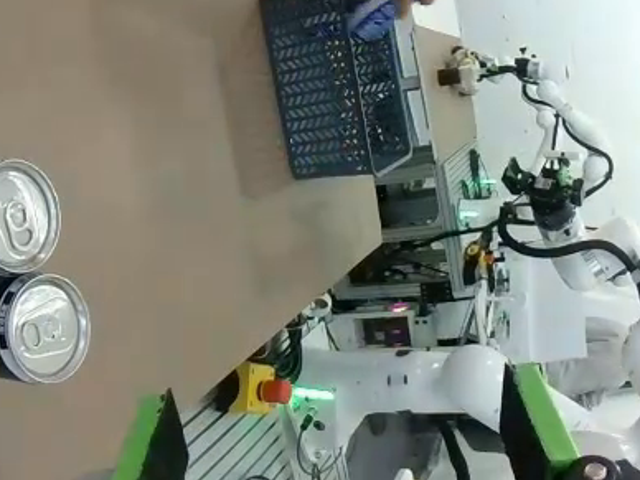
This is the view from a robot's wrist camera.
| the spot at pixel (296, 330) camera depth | 107 centimeters |
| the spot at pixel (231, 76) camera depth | 73 centimeters |
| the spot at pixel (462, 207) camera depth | 282 centimeters |
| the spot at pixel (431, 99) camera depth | 261 centimeters |
